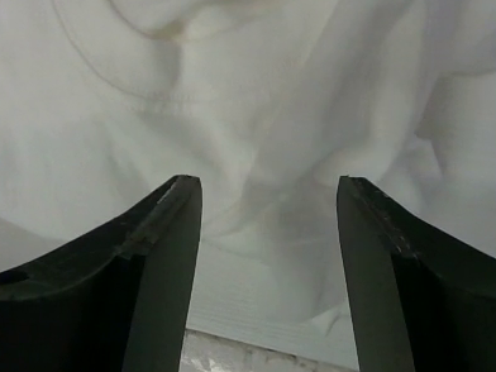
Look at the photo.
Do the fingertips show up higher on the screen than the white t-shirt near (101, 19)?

no

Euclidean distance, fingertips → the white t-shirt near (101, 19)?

approx. 9.1 centimeters

